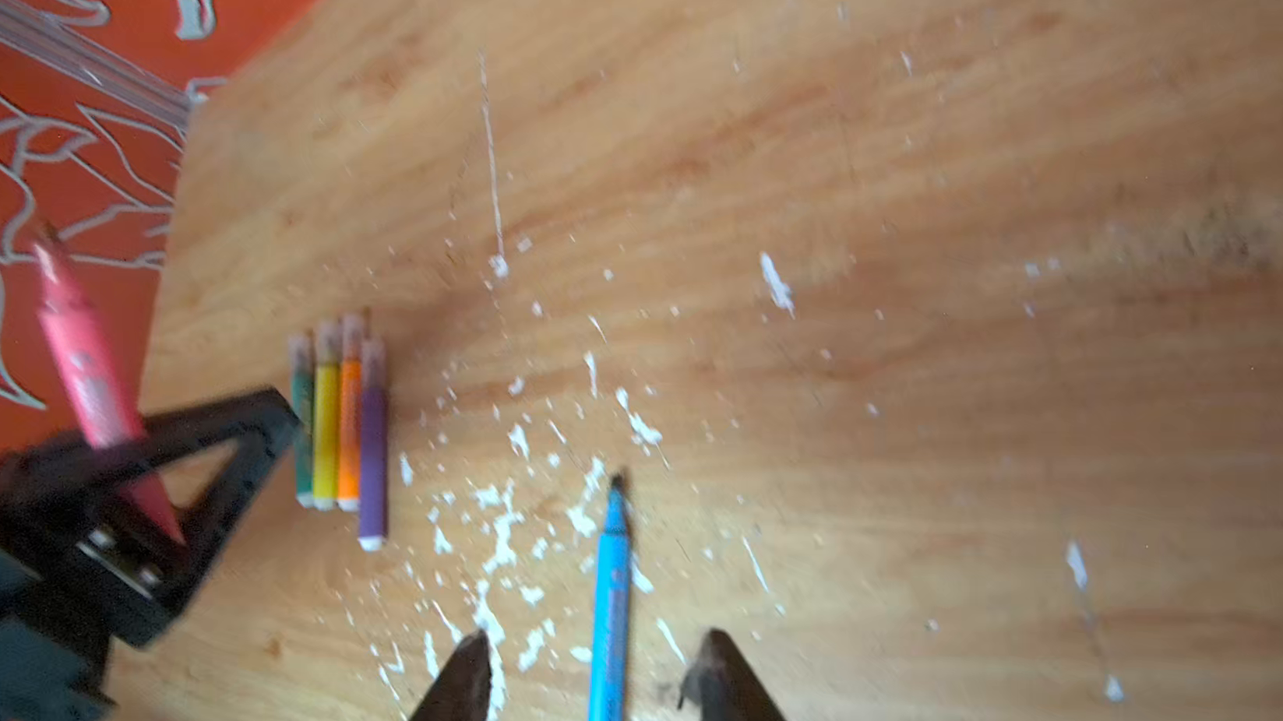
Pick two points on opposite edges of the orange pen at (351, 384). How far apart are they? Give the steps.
True size ≈ 13.6 cm
Opposite edges: (346, 510), (355, 315)
Apparent size = √((355 − 346)² + (510 − 315)²) = 195 px
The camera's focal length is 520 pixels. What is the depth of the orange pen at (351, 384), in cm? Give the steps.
Distance = focal length × true size / apparent size = 520 × 13.6 / 195 = 36.3 cm
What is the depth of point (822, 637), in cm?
20.3
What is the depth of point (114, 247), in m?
0.660
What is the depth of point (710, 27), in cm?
28.7
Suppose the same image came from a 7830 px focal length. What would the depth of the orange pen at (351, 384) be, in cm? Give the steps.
Distance = focal length × true size / apparent size = 7830 × 13.6 / 195 = 546.1 cm
